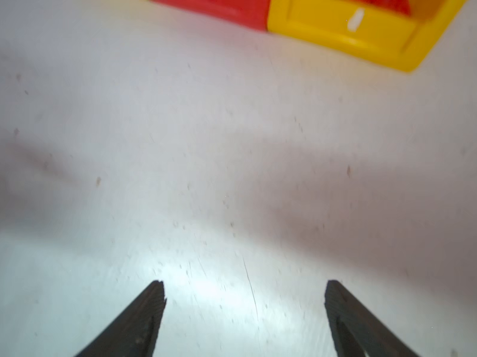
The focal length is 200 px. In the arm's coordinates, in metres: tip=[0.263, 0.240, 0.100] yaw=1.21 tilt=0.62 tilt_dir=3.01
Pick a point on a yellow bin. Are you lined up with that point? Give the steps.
Yellow bin: at (375, 34)
Where the gripper would land, going straight down: (255, 250)
Offset right in the picture ~ 0.094 m
Offset up in the picture ~ 0.156 m
Picture right, in the arm's axes = (cos(yaw), sin(yaw)) = (cos(1.21), sin(1.21)) = (0.353, 0.936)
Picture up, in the arm's axes = (-sin(yaw), cos(yaw)) = (-0.936, 0.353)
Move = offset right * picture right + offset up * picture up = 0.094 * (0.353, 0.936) + 0.156 * (-0.936, 0.353) = (-0.113, 0.143) m
Target = tip + move = (0.263, 0.240) + (-0.113, 0.143) = (0.150, 0.383) m
Length of the move = sqrt((-0.113)**2 + 0.143**2) = 0.182 m
Lined up (within 0.02 m)? 0.182 >= 0.02, so no
